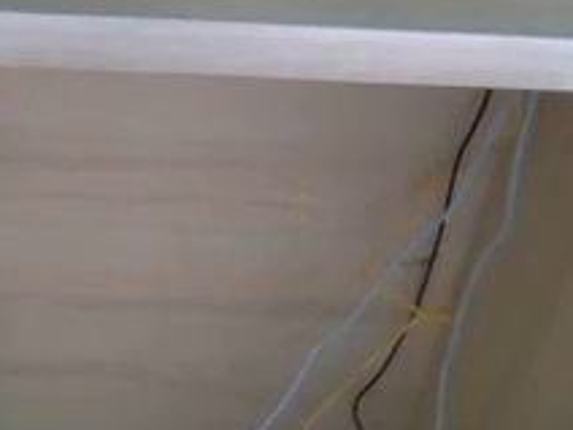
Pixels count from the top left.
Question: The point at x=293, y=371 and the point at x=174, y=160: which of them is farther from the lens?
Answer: The point at x=293, y=371

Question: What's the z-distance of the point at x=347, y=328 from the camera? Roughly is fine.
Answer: 38 in

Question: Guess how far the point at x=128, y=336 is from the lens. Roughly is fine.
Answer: 38 in

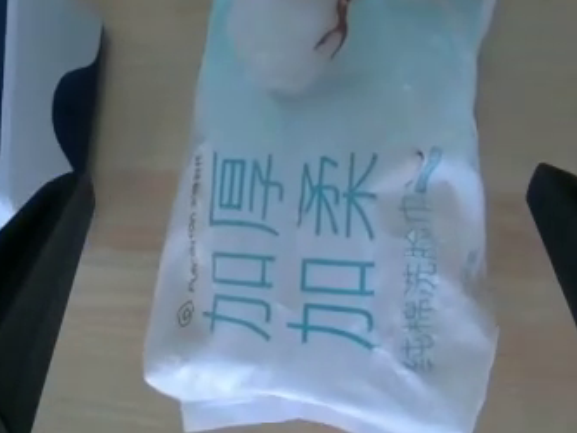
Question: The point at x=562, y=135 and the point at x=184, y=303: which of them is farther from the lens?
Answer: The point at x=562, y=135

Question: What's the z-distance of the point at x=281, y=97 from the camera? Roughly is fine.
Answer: 7 in

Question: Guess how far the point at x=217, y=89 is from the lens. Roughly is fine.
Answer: 7 in

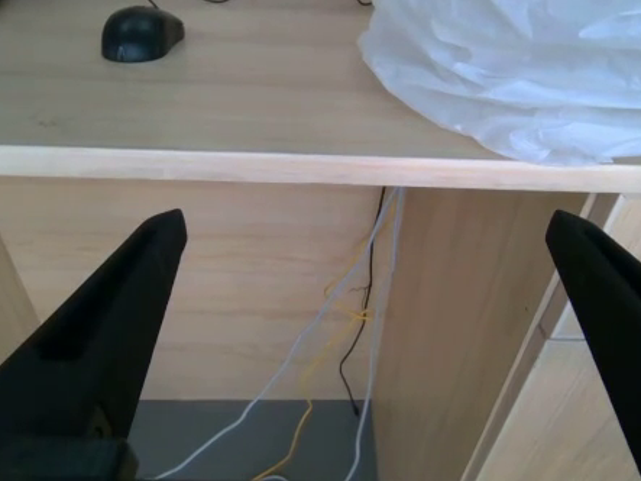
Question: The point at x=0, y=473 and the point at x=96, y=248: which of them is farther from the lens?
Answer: The point at x=96, y=248

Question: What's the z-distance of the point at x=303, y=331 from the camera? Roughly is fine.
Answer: 38 in

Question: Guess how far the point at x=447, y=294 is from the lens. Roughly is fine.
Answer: 21 in

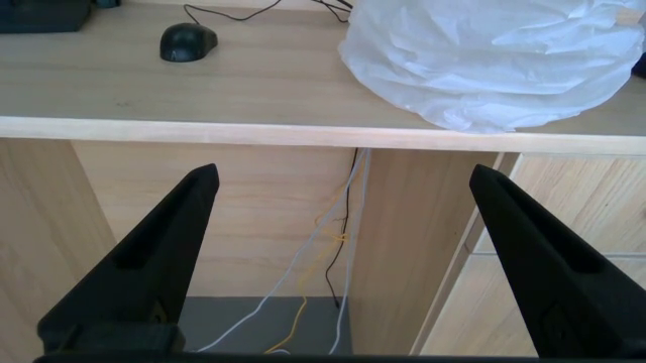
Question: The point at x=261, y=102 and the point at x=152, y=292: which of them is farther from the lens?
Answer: The point at x=261, y=102

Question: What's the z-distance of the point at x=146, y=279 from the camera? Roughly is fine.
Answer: 3 in

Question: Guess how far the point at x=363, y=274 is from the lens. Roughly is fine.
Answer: 32 in

